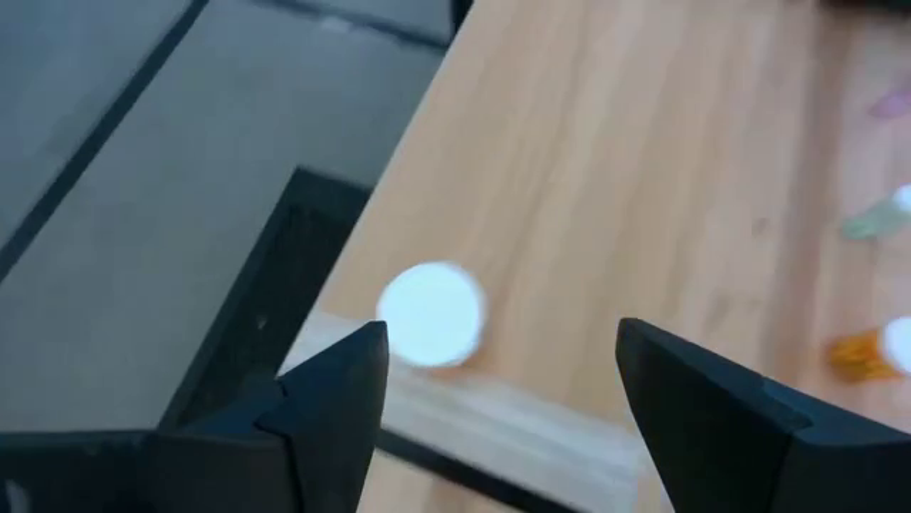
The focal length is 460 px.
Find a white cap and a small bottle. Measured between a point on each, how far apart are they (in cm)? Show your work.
White cap: at (432, 307), depth ≈ 19.7 cm
Small bottle: at (871, 354), depth ≈ 34.8 cm
Offset across the image ≈ 33.1 cm
Depth offset = 34.8 - 19.7 = 15.1 cm
Distance = √(offset across the image² + depth offset²) = √(33.1² + 15.1²) = 36.4 cm
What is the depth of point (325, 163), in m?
1.468
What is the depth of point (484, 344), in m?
0.258
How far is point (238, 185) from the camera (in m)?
1.450
